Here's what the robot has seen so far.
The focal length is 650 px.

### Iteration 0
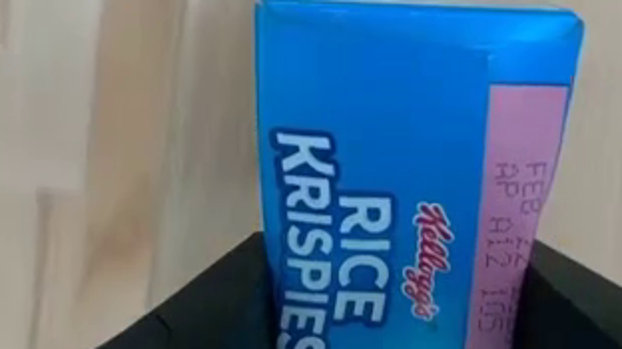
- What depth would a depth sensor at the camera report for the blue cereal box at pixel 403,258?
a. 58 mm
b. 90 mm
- b

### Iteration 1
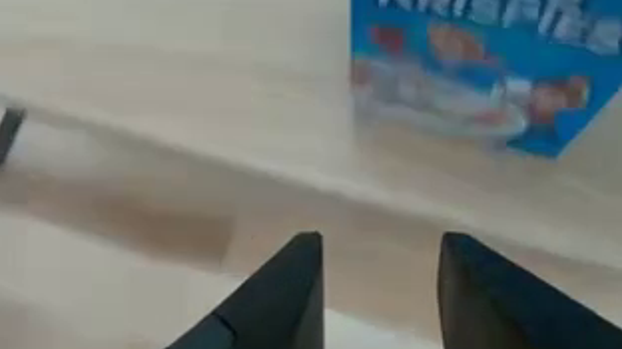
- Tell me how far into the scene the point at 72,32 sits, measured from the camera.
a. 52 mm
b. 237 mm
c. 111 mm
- b
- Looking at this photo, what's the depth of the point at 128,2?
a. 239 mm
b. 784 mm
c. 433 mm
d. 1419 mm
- a
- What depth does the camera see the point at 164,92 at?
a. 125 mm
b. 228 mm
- b
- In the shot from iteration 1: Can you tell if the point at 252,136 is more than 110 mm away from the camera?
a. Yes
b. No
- a
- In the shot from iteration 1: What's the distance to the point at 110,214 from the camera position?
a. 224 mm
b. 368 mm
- b
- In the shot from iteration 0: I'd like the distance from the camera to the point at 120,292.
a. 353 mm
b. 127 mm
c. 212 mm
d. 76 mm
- a
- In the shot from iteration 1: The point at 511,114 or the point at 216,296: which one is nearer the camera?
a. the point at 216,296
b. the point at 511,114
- b
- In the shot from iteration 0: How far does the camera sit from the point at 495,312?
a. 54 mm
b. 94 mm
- b
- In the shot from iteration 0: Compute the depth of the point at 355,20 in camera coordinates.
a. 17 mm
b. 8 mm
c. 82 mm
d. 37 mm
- c
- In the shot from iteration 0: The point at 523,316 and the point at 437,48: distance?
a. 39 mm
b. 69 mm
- a
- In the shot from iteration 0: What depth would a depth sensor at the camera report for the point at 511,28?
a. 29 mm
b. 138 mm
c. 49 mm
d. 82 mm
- d
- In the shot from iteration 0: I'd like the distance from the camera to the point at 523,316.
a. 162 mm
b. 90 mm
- b
